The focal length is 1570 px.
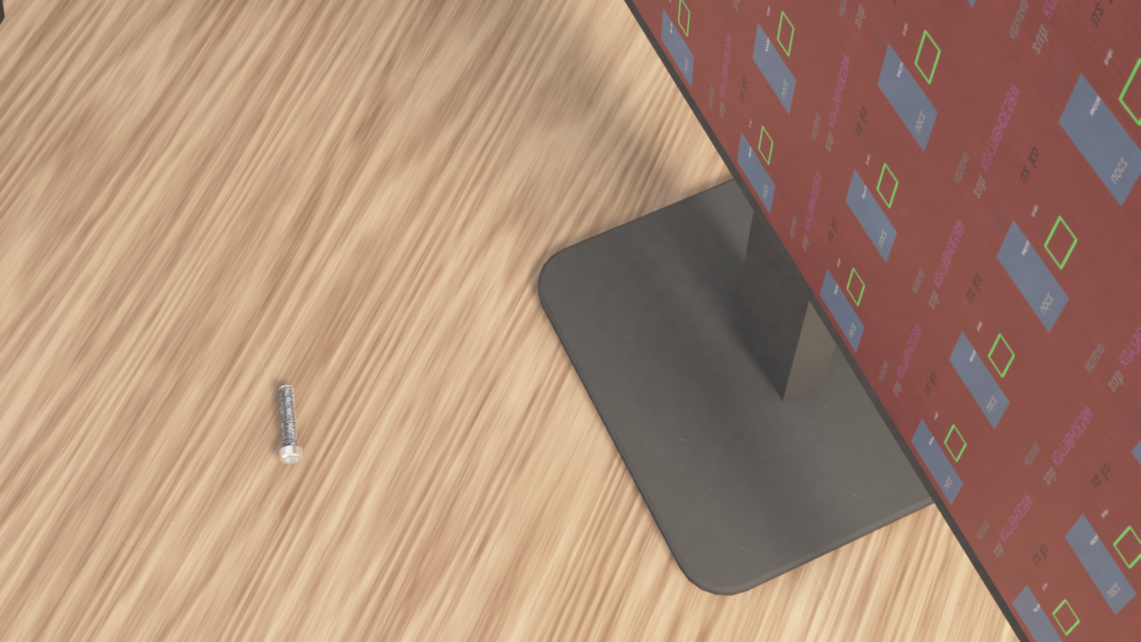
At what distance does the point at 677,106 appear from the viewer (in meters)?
0.943

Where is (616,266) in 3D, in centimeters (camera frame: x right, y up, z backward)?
(2.6, 3.1, -88.1)

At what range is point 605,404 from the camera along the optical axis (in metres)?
0.842

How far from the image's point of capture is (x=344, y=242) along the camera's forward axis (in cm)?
90.2

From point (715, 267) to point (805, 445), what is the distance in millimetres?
116

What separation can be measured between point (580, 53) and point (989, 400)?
458 millimetres

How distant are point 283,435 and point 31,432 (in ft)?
0.453

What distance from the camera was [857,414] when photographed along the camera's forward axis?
83.8 centimetres

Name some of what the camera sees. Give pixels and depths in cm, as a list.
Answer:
- monitor (923, 276): 58.4 cm

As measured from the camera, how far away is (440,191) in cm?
91.7

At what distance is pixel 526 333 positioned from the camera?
873mm

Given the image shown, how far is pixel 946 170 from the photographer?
53.2 cm

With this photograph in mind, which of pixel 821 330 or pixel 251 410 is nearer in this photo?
pixel 821 330

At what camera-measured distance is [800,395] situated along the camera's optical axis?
84.3 cm

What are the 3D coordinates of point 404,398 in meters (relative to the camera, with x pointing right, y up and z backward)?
(-0.091, -0.042, -0.856)

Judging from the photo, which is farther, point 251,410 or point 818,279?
point 251,410

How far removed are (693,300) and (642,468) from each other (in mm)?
105
